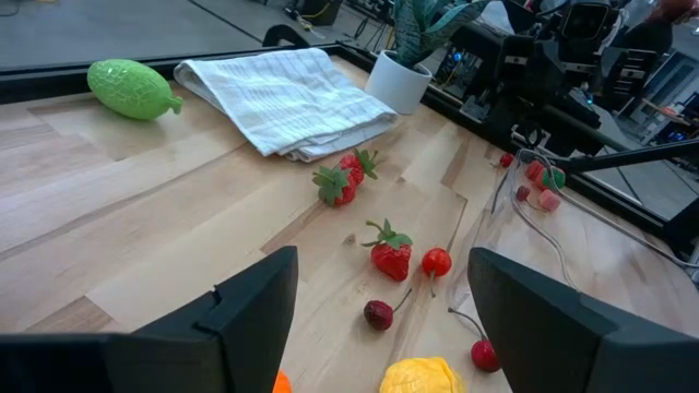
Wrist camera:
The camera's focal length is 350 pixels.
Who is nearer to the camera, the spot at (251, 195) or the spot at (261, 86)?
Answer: spot at (251, 195)
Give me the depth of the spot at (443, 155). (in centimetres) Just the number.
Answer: 49.0
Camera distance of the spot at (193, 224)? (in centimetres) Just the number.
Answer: 23.7
